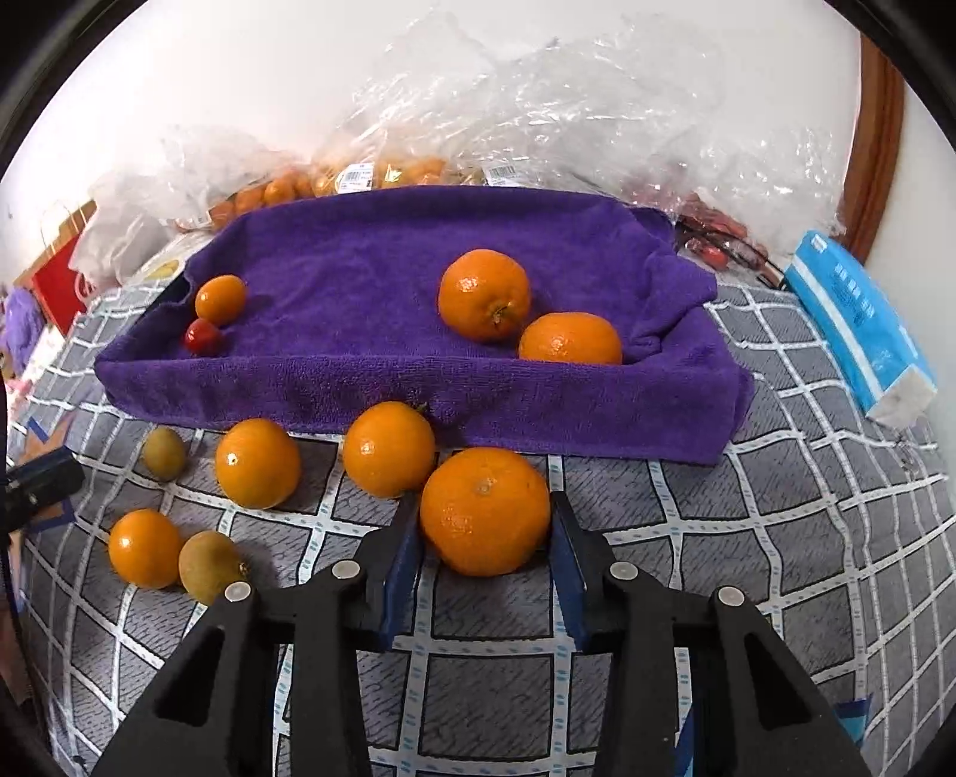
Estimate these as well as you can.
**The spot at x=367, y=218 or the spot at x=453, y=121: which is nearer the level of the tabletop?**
The spot at x=367, y=218 is lower.

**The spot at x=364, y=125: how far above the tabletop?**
It's 0.099 metres up.

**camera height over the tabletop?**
The camera is at 0.117 metres.

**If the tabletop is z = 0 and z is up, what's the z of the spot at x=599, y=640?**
Its height is 0.038 metres.

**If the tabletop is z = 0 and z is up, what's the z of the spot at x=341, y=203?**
It's 0.040 metres up.

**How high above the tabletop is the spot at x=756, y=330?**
It's 0.000 metres up.

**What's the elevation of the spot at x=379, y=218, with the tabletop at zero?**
Its height is 0.023 metres.

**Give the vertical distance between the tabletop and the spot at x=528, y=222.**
Its height is 0.018 metres.

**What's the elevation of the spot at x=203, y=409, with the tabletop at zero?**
Its height is 0.019 metres.

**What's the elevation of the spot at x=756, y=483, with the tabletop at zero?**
Its height is 0.000 metres.

